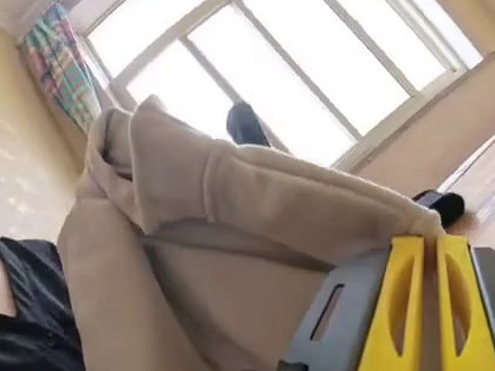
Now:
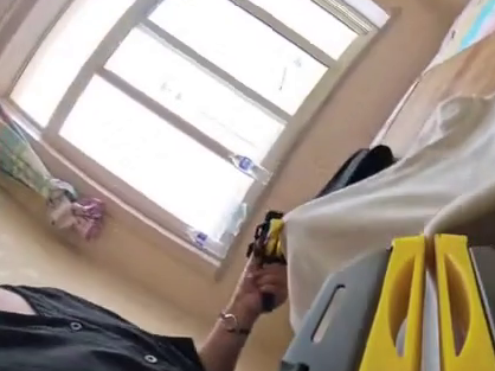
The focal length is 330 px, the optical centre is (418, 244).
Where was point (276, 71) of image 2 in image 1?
[357, 87]
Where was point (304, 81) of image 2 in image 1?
[383, 103]
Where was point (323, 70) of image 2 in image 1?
[405, 97]
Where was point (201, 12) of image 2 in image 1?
[296, 9]
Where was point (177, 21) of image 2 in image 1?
[270, 12]
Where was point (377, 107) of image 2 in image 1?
[452, 149]
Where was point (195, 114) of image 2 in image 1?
[267, 108]
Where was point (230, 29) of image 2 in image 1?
[321, 33]
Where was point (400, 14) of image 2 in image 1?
[494, 60]
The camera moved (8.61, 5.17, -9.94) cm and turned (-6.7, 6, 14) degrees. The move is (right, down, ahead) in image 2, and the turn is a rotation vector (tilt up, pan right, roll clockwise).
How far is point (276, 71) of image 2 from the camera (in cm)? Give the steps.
Same point in image 1: (357, 87)
Lens distortion: too large to triangulate
Estimated depth: about 203.7 cm
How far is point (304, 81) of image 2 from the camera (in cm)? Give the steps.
Same point in image 1: (383, 103)
Lens distortion: too large to triangulate
Estimated depth: about 211.9 cm
